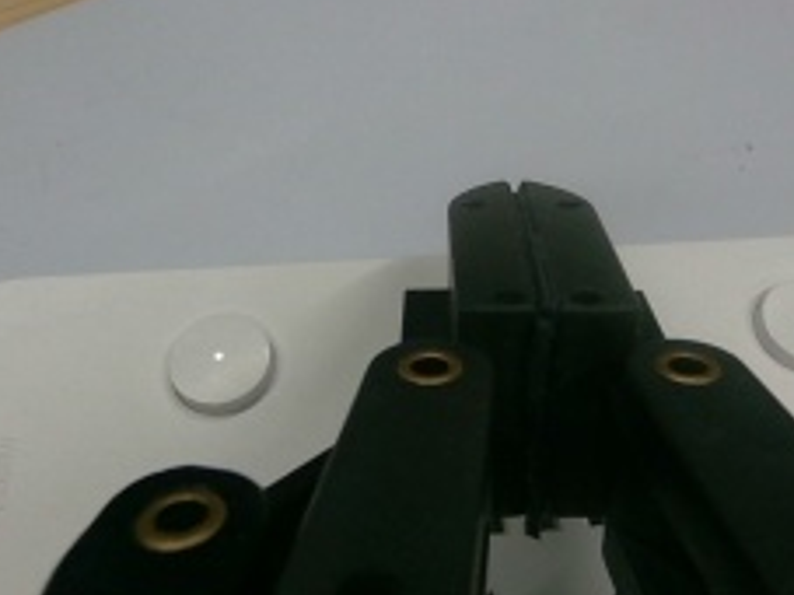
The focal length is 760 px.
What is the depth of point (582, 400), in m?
0.082
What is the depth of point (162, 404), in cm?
10.3
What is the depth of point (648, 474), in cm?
7.1
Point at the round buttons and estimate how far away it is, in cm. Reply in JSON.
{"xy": [218, 358], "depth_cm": 10.5}
